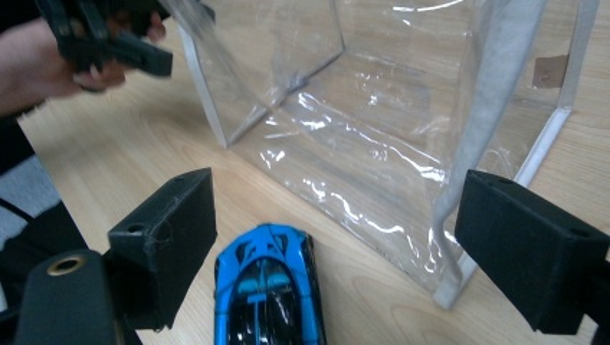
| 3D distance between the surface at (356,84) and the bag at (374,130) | 7.8 cm. |
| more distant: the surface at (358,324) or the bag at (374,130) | The bag at (374,130). |
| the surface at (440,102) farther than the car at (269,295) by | 11.5 cm. |
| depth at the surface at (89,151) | 37.6 cm. |
